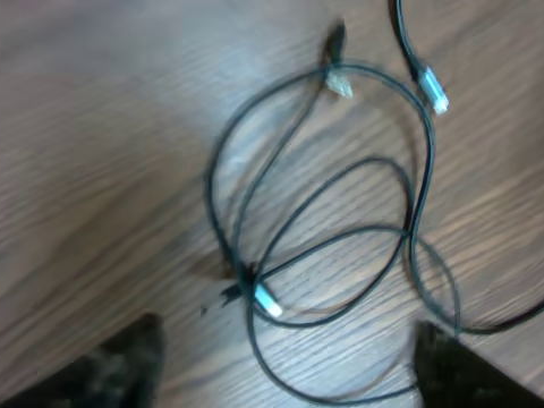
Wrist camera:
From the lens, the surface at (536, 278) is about 282 millimeters away.
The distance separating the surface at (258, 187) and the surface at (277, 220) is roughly 24 millimeters.
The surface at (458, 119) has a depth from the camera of 249 millimeters.
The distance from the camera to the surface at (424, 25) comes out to 234 millimeters.
